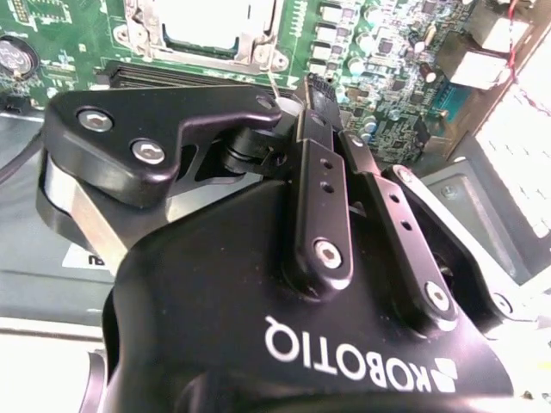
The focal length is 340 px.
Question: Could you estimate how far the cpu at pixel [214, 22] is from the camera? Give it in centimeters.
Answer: ~18.3cm.

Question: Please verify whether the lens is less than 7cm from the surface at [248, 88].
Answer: No.

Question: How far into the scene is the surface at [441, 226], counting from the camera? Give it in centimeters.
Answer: ~9.8cm.

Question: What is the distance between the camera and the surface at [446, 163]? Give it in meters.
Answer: ~0.223m.

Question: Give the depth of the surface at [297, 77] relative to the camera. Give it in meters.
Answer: ~0.212m.

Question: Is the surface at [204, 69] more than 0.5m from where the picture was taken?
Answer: No.

